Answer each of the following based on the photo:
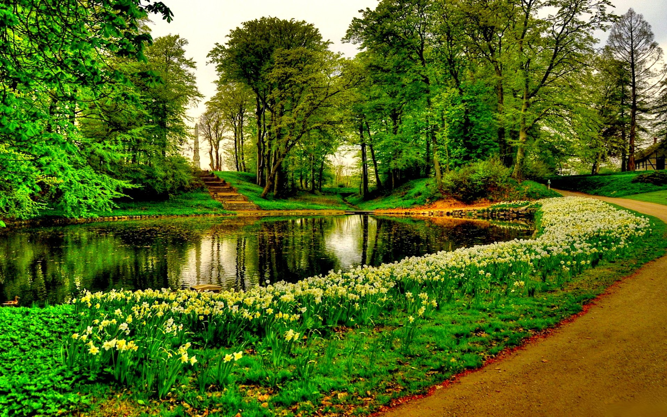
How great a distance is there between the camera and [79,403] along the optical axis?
300 cm

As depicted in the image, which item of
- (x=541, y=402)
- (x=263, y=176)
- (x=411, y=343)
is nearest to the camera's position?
(x=541, y=402)

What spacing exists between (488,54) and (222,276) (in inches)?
1212

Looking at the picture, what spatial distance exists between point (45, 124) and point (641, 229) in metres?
16.9

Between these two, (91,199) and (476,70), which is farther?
(476,70)

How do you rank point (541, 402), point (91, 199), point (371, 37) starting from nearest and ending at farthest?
point (541, 402) → point (91, 199) → point (371, 37)

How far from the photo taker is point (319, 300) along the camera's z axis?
534 cm

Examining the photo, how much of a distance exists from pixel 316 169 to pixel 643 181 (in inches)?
1382

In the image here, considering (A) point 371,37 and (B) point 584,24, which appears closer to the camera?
(B) point 584,24

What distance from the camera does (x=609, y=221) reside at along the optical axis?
11.8 meters

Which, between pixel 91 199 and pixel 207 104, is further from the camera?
pixel 207 104

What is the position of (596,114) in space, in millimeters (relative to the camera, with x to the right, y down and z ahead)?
(21401, -7681, 26578)

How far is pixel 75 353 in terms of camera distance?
351cm

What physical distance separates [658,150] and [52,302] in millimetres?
54451

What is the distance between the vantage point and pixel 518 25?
25.6m

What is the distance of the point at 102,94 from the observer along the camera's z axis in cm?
484

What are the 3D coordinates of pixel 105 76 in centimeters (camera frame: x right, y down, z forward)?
(-339, -196, 485)

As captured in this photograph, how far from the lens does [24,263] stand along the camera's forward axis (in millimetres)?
10086

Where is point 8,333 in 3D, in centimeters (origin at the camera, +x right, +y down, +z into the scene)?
(-402, 155, 404)

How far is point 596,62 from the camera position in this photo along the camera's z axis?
2797cm

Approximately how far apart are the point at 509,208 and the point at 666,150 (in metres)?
27.6

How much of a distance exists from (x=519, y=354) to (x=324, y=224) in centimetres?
1731

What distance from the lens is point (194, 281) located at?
337 inches
